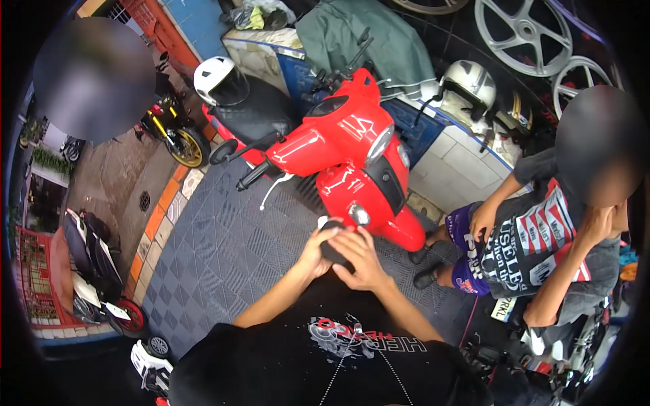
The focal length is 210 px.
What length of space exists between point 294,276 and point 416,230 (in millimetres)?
760

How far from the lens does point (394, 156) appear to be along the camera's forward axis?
0.72 metres

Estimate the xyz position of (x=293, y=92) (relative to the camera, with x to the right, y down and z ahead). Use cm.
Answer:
(-23.9, -81.3, 137.2)

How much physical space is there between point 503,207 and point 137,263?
331.8cm

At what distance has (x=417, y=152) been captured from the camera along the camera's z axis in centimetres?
117.4

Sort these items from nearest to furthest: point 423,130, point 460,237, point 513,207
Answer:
point 513,207 < point 460,237 < point 423,130

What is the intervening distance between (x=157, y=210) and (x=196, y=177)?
710 millimetres

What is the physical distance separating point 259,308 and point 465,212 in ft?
2.71

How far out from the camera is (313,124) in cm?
52.9

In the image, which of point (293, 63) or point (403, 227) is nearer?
point (403, 227)

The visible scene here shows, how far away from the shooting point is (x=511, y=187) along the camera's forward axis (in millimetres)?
473

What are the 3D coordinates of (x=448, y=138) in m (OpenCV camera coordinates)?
(0.581, -0.306, 0.835)

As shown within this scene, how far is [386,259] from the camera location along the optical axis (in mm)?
1454

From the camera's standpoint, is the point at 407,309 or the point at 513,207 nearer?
the point at 407,309

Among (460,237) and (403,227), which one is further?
(403,227)

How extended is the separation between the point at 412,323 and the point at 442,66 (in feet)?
3.92

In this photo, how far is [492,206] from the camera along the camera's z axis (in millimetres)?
520

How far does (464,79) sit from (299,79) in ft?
3.39

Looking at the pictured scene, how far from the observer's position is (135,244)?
1806 mm

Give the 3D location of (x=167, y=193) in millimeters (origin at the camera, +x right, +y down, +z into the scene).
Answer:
(-1761, -111, 1823)

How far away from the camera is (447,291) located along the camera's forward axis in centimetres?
128.9

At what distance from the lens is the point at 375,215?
999mm

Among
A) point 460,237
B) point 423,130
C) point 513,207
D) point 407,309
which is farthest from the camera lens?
point 423,130
